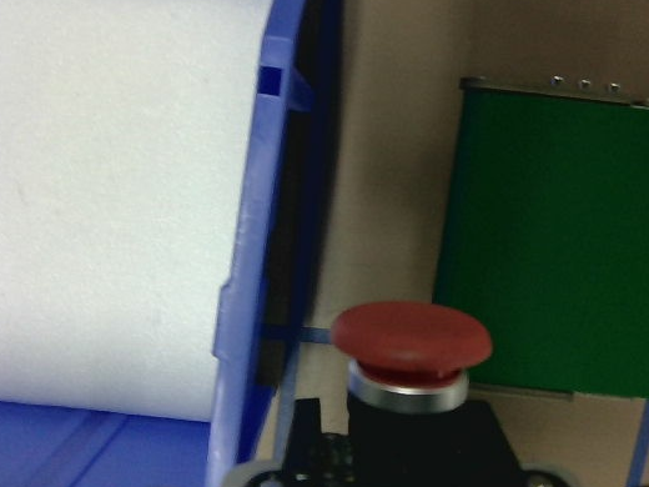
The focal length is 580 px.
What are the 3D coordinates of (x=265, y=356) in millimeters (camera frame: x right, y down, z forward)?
(-38, 73, 379)

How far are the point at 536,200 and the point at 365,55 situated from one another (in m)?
0.134

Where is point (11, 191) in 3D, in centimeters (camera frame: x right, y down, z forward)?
(-17.6, -2.9, 33.4)

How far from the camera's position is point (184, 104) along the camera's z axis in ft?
1.048

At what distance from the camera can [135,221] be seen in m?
0.334

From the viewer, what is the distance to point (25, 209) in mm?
336

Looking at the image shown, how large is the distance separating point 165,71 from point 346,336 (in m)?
0.234

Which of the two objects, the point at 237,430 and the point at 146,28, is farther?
the point at 146,28

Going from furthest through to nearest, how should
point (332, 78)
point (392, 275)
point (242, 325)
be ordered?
point (392, 275)
point (332, 78)
point (242, 325)

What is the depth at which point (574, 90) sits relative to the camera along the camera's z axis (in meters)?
0.273

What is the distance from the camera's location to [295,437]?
0.137 meters

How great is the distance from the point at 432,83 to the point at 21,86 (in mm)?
231

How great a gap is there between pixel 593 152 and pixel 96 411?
0.318m

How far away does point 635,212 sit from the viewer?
28.3 centimetres

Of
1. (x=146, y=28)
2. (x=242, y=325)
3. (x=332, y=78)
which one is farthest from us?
(x=332, y=78)

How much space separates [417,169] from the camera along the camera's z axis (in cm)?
35.0

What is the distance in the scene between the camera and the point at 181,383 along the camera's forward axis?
0.352 m

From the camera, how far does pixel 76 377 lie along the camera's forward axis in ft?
1.164

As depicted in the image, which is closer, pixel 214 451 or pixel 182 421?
pixel 214 451

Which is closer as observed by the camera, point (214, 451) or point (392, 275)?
point (214, 451)

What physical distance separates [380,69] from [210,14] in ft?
0.331

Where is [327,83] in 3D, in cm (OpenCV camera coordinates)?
(0.2, -9.6, 34.3)

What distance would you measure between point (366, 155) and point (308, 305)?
0.102 meters
